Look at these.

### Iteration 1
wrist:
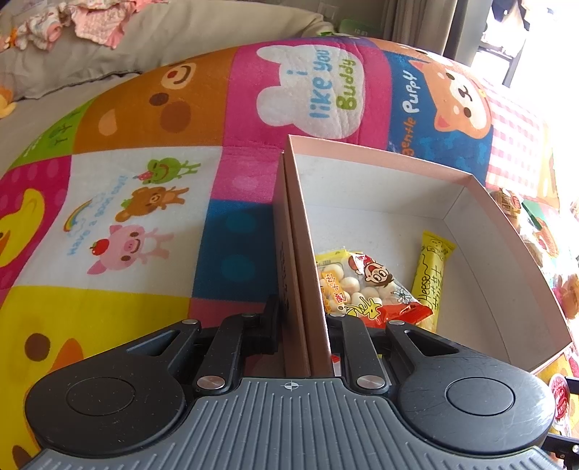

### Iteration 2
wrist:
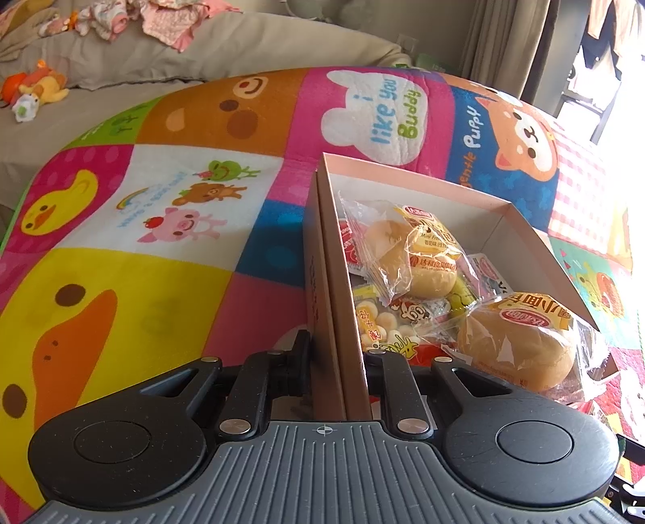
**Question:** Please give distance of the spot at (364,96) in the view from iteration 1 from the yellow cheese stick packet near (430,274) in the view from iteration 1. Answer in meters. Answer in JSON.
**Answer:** {"value_m": 0.226}

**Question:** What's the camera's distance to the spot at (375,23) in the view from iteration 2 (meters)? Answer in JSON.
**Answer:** {"value_m": 0.834}

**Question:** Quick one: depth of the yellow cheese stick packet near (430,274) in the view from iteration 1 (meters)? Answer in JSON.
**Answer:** {"value_m": 0.187}

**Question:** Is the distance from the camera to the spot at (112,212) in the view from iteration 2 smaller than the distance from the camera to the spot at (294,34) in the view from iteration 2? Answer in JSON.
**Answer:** {"value": true}

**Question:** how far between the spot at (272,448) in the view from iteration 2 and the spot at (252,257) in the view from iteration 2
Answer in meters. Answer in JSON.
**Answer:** {"value_m": 0.170}

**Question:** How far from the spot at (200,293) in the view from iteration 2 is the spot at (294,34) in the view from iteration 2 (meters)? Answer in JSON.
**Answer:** {"value_m": 0.922}

